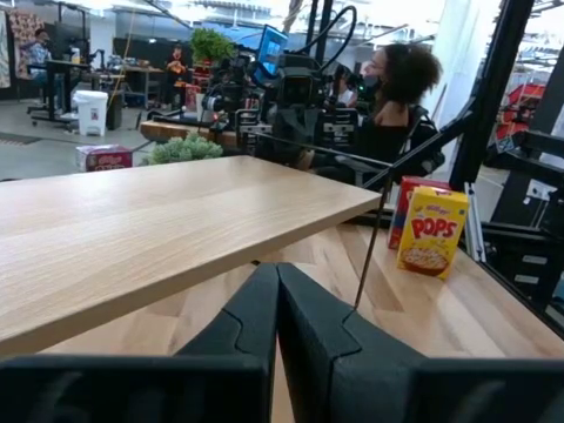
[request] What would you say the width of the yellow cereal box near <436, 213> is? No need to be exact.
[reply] I'd estimate 81 millimetres.
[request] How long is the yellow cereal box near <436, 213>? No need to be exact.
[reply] 132 millimetres end to end.
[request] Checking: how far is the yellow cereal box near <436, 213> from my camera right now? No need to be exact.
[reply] Estimated at 554 millimetres.
